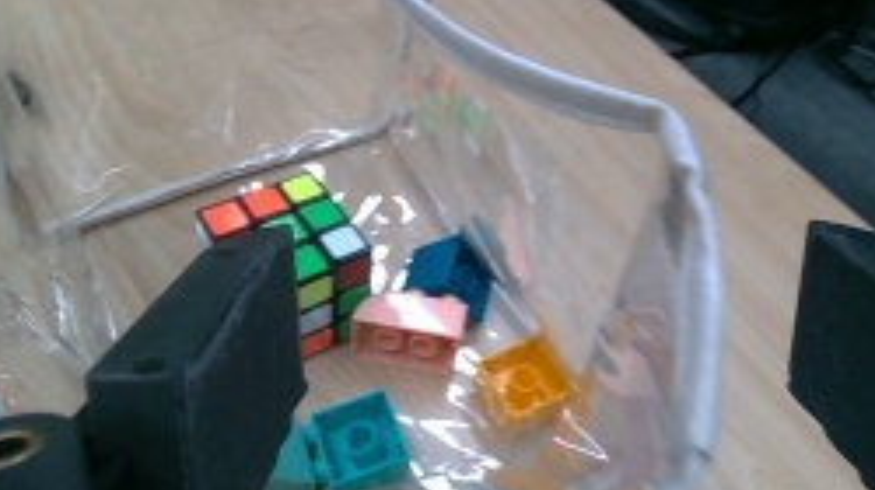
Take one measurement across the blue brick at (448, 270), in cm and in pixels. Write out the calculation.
Actual size: about 4.2 cm
Edge pixels: (414, 251), (489, 294)
Size in pixels = sqrt((489 - 414)^2 + (294 - 251)^2) = 86 px
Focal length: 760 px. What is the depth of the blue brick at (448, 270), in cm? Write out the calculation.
Depth = focal length * actual size / size in pixels = 760 * 4.2 / 86 = 37.1 cm
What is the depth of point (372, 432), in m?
0.300
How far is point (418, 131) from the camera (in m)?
0.451
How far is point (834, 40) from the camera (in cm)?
165.7
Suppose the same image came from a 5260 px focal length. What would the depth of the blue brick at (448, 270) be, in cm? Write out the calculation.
Depth = focal length * actual size / size in pixels = 5260 * 4.2 / 86 = 256.9 cm
